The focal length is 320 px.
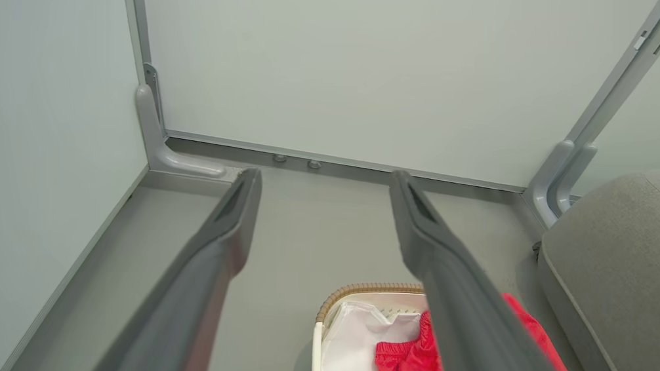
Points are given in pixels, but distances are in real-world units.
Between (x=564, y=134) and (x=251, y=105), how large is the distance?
767 millimetres

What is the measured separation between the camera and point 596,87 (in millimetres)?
714

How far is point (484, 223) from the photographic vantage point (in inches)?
34.28

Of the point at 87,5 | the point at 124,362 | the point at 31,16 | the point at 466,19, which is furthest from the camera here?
the point at 466,19

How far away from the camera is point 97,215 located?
0.51 metres

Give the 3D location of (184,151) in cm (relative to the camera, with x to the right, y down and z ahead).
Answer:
(-39.7, -9.5, 85.4)

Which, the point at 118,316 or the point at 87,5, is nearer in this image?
the point at 87,5

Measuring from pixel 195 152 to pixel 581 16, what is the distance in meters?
0.93

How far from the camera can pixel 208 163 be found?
0.72m

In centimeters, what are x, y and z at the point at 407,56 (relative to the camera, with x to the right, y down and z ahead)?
(16.6, -27.4, 67.8)

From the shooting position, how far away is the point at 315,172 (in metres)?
0.92

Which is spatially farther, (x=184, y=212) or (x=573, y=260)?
(x=184, y=212)

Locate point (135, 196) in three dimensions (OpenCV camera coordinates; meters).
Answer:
(-0.455, 0.027, 0.720)

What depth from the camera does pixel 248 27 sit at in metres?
0.64

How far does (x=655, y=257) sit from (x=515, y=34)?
46.6 cm

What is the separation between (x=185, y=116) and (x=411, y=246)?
0.80 meters

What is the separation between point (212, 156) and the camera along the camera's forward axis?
869mm

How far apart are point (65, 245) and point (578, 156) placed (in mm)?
1111

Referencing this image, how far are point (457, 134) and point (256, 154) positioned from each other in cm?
54.0

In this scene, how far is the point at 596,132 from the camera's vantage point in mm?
782

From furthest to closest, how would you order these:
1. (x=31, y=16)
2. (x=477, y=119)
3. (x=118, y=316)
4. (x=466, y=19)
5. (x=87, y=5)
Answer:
(x=477, y=119), (x=466, y=19), (x=118, y=316), (x=87, y=5), (x=31, y=16)

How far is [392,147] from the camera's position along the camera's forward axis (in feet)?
2.68

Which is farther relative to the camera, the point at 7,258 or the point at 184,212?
the point at 184,212
